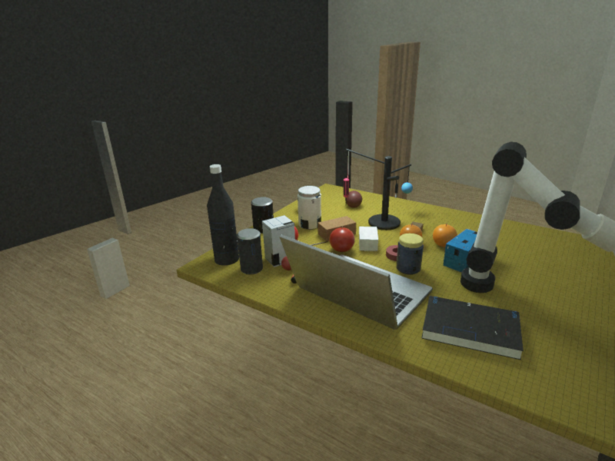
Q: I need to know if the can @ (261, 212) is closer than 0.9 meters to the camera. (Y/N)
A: N
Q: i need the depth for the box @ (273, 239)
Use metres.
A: 1.22 meters
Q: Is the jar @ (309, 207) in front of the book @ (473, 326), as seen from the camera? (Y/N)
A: N
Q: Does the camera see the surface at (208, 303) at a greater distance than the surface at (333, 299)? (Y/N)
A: Y
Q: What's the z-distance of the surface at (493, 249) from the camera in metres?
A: 1.08 meters
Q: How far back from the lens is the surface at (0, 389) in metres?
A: 2.07 meters
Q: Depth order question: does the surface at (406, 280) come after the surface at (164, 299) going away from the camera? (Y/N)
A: N
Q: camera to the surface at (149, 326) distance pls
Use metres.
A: 2.48 meters
